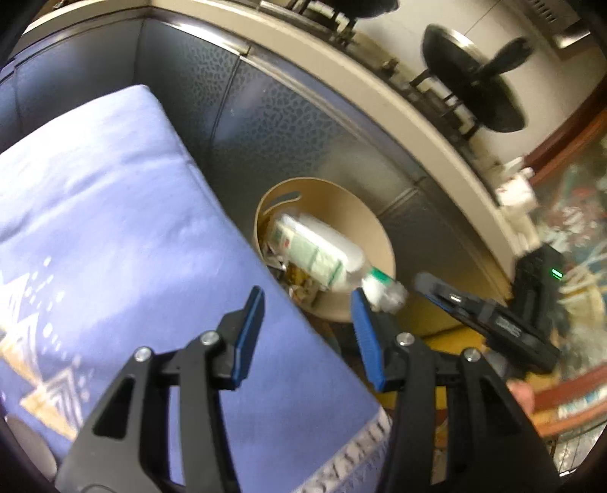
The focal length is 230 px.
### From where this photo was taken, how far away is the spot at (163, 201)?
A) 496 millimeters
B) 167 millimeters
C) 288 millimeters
B

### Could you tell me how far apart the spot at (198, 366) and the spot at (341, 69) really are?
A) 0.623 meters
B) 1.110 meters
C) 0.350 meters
C

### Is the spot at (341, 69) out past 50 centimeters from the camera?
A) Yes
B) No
B

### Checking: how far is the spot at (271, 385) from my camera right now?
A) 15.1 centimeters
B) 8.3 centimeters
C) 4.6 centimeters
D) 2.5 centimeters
A

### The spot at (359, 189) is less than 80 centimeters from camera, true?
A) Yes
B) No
A

